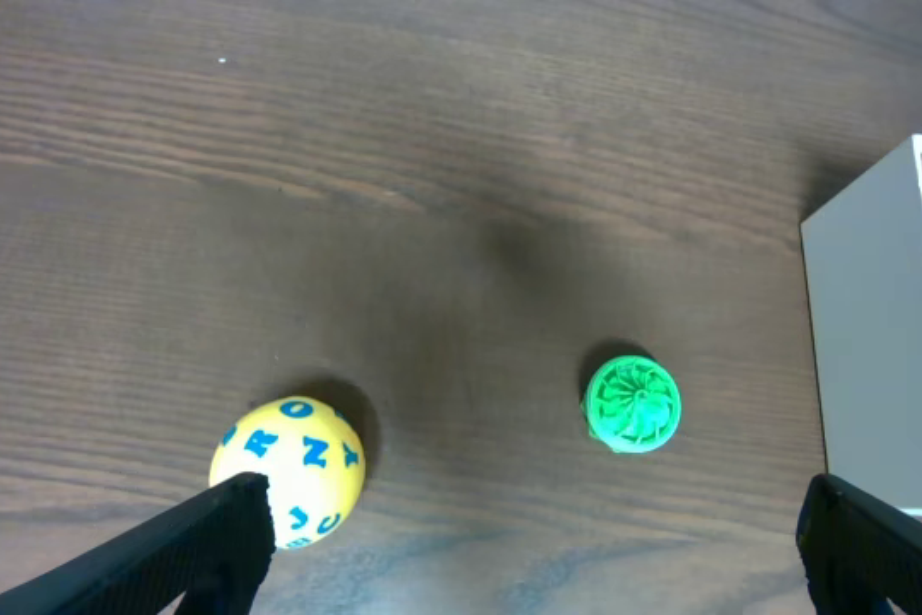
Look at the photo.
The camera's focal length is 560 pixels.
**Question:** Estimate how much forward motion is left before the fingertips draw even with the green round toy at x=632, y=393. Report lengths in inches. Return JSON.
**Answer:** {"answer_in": 6.9}

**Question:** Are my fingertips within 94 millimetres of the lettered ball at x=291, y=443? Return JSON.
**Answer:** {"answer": false}

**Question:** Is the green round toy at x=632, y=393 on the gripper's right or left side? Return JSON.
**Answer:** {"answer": "right"}

